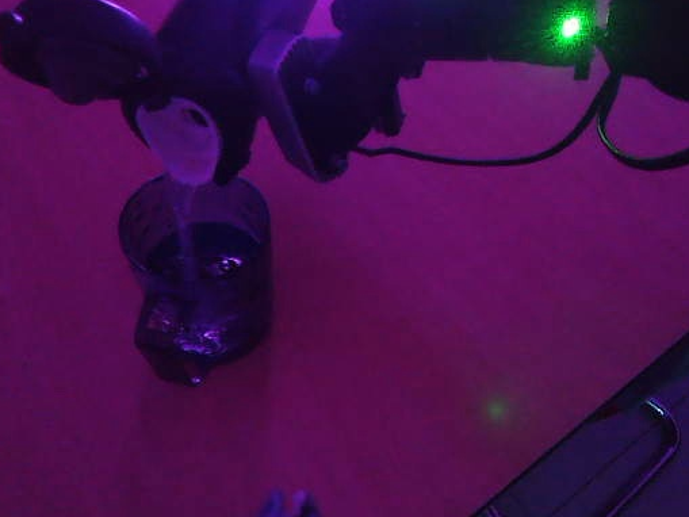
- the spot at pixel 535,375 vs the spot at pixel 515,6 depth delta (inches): 4.6
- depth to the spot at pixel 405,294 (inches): 16.5
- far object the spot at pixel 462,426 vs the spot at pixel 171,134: spot at pixel 462,426
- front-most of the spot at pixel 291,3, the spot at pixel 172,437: spot at pixel 291,3
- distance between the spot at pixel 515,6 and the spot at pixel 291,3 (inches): 4.1
